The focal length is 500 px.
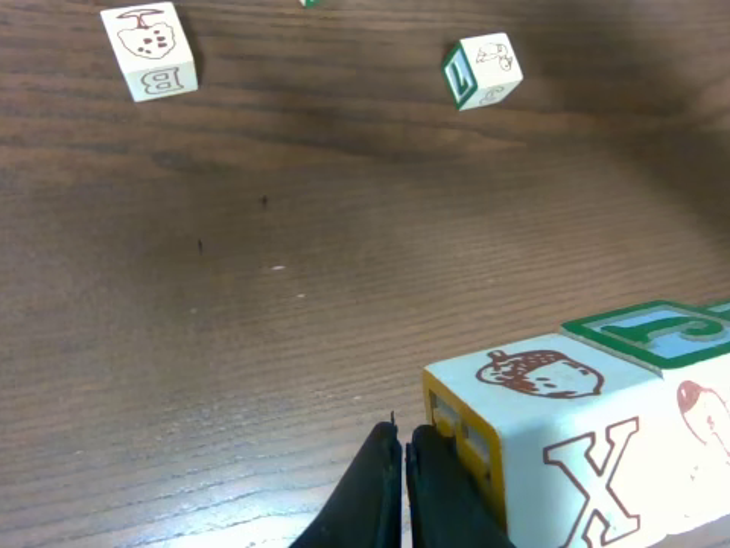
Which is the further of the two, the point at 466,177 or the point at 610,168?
the point at 610,168

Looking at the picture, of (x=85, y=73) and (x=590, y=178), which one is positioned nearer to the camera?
(x=85, y=73)

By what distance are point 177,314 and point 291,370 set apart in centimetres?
5.9

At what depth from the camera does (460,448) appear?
0.088 meters

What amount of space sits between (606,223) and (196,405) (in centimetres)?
25.7

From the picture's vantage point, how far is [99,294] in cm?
23.1

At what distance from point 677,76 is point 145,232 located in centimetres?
36.4

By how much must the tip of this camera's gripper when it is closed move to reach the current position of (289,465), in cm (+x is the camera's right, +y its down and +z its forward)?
(-4.3, 5.6, 14.2)

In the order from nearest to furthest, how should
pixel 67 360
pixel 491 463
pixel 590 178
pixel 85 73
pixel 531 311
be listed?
pixel 491 463, pixel 67 360, pixel 85 73, pixel 531 311, pixel 590 178

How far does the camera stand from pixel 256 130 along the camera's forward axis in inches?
10.21

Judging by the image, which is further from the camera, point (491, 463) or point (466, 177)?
point (466, 177)

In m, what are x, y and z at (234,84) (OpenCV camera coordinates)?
(-0.066, -0.098, 0.261)

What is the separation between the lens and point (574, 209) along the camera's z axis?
297 mm

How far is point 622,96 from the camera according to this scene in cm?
32.1

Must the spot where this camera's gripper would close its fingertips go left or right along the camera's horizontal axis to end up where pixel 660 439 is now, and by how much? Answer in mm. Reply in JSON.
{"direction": "right", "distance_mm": 47}

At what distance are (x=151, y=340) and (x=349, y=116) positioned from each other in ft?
0.496

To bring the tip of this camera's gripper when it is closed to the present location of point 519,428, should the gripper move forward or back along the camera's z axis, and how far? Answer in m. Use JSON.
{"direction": "back", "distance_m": 0.019}

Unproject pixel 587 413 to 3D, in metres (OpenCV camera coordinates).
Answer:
(0.037, 0.023, 0.079)

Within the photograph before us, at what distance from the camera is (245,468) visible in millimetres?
233

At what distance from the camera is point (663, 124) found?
1.071 feet

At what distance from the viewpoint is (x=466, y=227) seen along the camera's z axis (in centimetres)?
27.8

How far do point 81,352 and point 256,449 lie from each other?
3.45 inches

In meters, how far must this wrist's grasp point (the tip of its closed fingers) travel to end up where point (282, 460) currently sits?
0.158

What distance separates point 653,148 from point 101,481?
0.369 m

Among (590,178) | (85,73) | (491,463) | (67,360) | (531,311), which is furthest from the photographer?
(590,178)

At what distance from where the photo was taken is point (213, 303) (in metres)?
0.241

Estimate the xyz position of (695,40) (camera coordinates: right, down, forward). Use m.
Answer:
(0.248, -0.176, 0.348)
